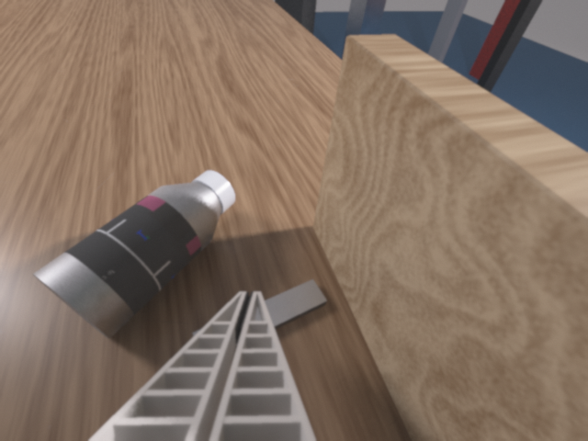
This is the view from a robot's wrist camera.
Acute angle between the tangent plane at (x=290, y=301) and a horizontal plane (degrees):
0°
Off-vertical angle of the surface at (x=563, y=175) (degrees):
90°
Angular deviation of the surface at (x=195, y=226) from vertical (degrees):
29°
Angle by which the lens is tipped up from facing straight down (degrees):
42°
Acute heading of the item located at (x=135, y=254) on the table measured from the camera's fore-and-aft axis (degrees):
27°
